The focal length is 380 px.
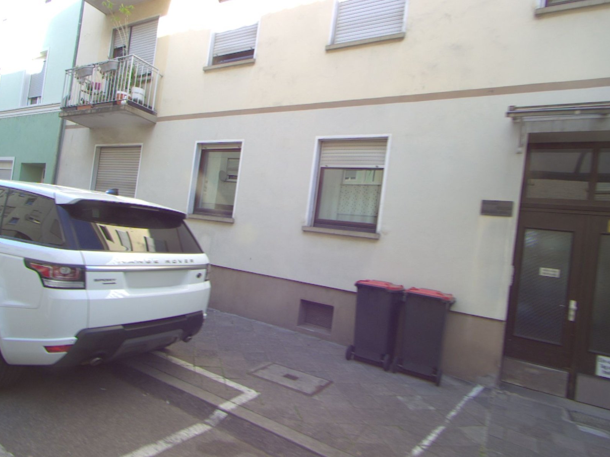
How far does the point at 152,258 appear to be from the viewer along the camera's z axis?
320 centimetres

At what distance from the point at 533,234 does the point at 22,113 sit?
45.2 ft

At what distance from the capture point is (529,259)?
16.6 ft

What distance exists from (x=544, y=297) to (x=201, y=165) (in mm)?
6272

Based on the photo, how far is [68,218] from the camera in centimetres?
289

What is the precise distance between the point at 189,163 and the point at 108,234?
4921 mm

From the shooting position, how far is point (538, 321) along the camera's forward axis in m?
4.98

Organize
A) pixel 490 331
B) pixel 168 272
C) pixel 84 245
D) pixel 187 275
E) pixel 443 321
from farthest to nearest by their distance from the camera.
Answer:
pixel 490 331
pixel 443 321
pixel 187 275
pixel 168 272
pixel 84 245

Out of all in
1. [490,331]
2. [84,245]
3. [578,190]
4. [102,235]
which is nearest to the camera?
[84,245]

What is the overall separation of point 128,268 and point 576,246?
515 centimetres

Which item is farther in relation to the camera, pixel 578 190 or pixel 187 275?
pixel 578 190

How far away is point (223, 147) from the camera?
24.3 feet

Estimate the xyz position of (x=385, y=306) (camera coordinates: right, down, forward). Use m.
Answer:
(1.01, 0.96, 4.80)

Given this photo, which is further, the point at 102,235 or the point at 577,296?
the point at 577,296

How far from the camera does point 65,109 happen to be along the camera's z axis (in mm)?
8828

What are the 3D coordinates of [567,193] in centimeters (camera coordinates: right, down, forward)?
(598, -77, 886)

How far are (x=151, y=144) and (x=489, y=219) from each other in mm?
6923

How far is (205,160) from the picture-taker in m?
7.85

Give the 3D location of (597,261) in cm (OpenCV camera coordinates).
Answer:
(356, 39, 472)

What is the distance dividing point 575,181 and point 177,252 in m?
7.96

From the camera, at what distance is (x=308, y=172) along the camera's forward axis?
6.31 meters

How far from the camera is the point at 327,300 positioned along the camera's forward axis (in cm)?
595

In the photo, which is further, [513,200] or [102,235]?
[513,200]
